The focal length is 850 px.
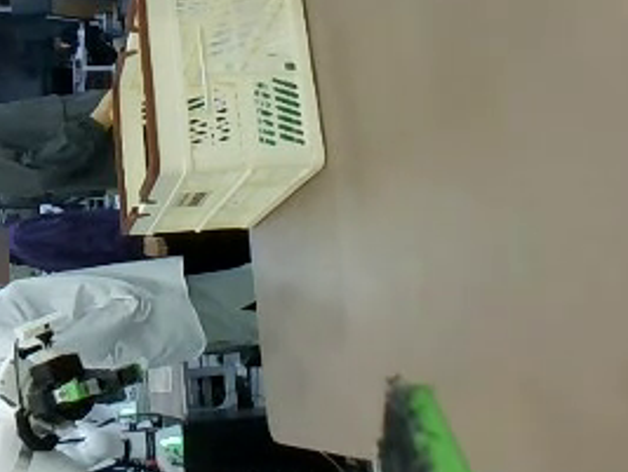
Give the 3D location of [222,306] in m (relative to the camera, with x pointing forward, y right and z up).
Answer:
(2.222, -0.237, -0.185)

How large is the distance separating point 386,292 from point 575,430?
0.321 meters

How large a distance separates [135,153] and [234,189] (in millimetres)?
228

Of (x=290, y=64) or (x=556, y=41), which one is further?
(x=290, y=64)

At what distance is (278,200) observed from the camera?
3.727ft

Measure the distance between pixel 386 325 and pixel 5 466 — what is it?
2.060 feet

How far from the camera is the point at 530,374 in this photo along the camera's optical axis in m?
0.583

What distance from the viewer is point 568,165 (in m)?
0.531

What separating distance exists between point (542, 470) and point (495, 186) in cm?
20.7

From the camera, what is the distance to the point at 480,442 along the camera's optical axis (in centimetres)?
65.3

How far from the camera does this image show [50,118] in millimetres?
2101

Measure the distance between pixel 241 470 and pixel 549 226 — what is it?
2.835 meters

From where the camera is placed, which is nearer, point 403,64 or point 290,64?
point 403,64

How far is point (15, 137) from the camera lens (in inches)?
80.87

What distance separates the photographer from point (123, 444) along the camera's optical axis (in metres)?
3.178

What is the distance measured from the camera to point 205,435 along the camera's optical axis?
3.146 m

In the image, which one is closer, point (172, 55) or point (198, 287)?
point (172, 55)

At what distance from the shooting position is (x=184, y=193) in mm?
1019

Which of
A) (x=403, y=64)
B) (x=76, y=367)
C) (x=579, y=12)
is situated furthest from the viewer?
(x=76, y=367)

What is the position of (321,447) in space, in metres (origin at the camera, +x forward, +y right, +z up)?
(1.038, 0.013, -0.261)

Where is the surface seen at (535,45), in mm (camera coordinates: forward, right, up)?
(553, 151, 125)

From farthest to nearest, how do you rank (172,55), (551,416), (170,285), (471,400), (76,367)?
(170,285), (76,367), (172,55), (471,400), (551,416)

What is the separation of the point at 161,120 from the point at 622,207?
1.867 ft
